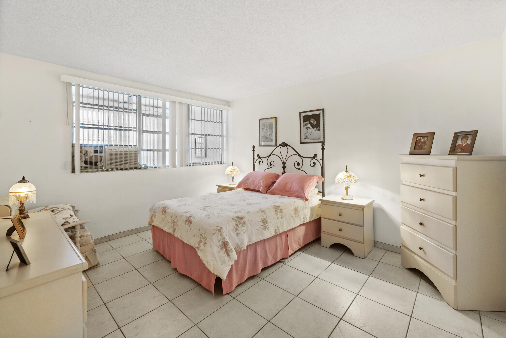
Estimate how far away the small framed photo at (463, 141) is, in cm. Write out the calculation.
Edges: (448, 154), (477, 130)
Actual size ≈ 34.1 cm
Size in pixels = √((477 − 448)² + (154 − 130)²) = 38 px
Focal length ≈ 210 px
Depth = focal length × actual size / size in pixels = 210 × 34.1 / 38 = 188.4 cm
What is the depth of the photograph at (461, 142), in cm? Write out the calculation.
Edges: (448, 154), (477, 130)
Actual size ≈ 34.3 cm
Size in pixels = √((477 − 448)² + (154 − 130)²) = 38 px
Depth = focal length × actual size / size in pixels = 210 × 34.3 / 38 = 189.6 cm
